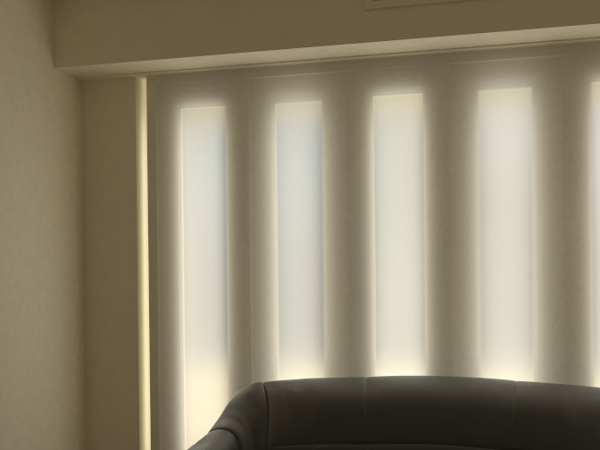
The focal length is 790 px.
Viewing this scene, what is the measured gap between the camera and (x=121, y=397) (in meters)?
4.58

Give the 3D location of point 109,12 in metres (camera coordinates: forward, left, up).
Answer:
(4.38, 1.04, 1.16)

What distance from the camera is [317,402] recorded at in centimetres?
390

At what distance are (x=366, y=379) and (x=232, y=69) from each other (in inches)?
73.6

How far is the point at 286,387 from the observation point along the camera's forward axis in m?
4.04

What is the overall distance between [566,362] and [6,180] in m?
2.96

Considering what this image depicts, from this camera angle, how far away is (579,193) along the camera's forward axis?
4021mm

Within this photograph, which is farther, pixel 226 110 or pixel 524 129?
pixel 226 110

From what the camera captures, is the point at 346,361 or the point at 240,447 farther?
the point at 346,361

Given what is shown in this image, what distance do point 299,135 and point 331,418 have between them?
154 cm

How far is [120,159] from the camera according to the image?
4649 millimetres

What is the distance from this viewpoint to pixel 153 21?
4.31 m

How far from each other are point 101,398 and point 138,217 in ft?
3.59

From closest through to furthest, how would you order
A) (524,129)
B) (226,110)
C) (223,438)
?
1. (223,438)
2. (524,129)
3. (226,110)

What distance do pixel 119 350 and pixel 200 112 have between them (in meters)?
1.46

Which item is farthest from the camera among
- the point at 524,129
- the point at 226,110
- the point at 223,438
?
the point at 226,110

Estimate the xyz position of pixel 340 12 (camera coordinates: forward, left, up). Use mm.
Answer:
(4068, -204, 1067)

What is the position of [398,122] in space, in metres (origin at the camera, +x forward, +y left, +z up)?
(4.25, -0.52, 0.54)

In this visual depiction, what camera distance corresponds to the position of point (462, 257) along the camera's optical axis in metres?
4.14

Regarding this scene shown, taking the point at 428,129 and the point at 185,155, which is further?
the point at 185,155

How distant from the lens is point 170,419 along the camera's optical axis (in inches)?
177

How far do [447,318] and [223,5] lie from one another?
2.02 meters

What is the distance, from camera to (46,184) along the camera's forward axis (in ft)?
14.2
